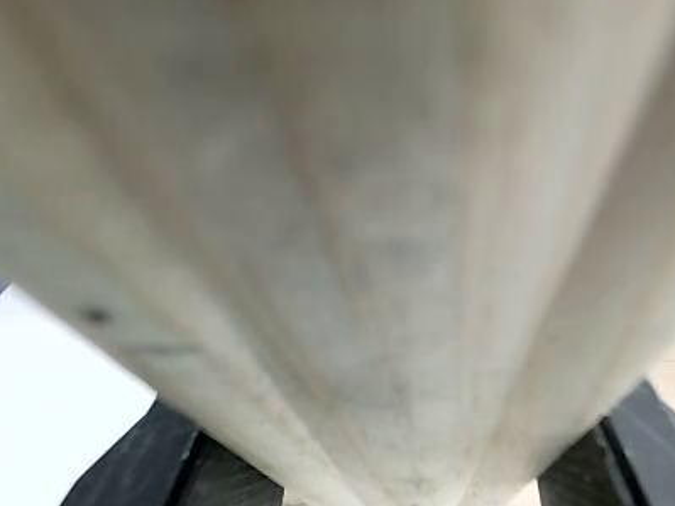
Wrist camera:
Q1. the depth at point [484, 288]?
A1. 4.4 cm

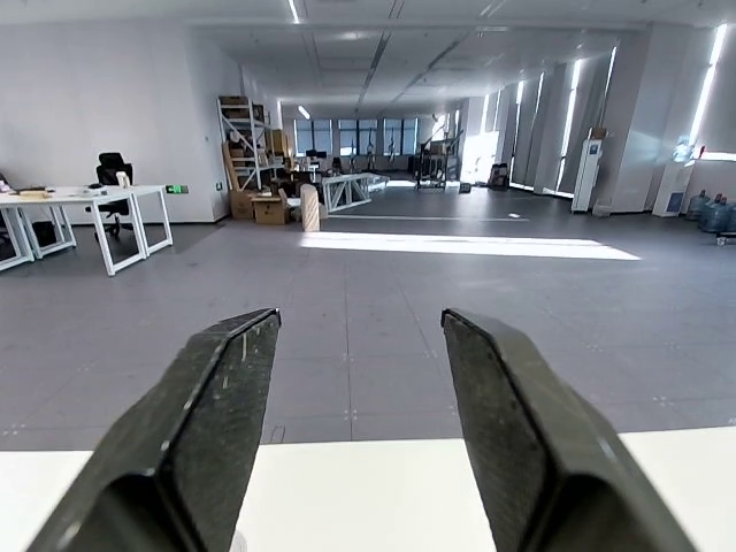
Q2. the depth at point [504, 392]?
A2. 6.5 cm

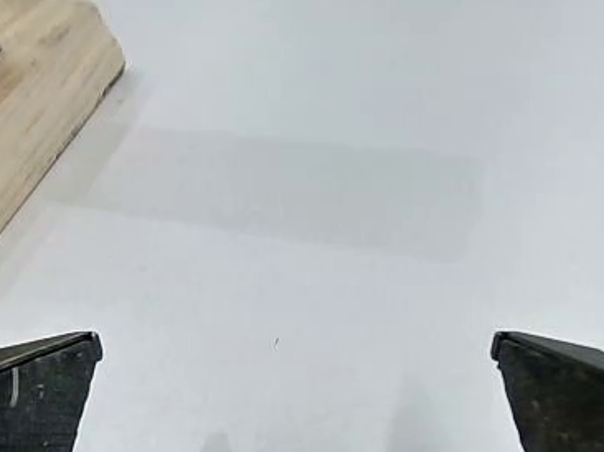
Q3. the depth at point [271, 274]?
A3. 15.1 cm

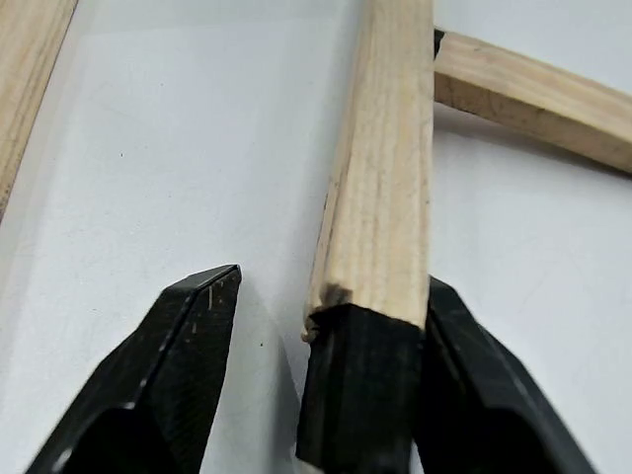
Q4. the depth at point [263, 412]?
A4. 8.8 cm

